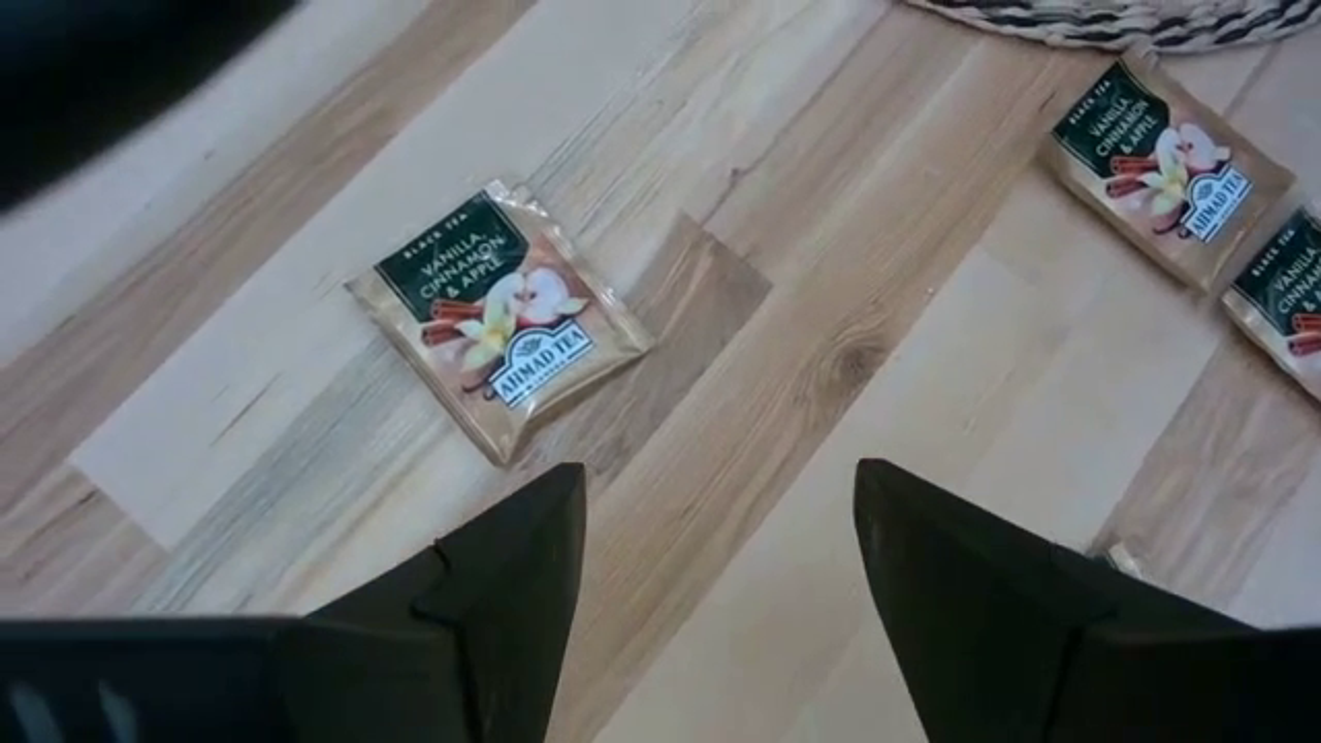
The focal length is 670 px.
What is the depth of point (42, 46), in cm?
22.3
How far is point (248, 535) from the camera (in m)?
0.198
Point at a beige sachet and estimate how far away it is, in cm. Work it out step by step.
Position in the image: (510, 329)
Opposite edges: (431, 229), (568, 397)
Apparent span = √((568 − 431)² + (397 − 229)²) = 217 px
Actual span ≈ 7.1 cm
Distance = focal length × actual span / apparent span = 670 × 7.1 / 217 = 21.9 cm
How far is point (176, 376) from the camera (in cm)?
20.6
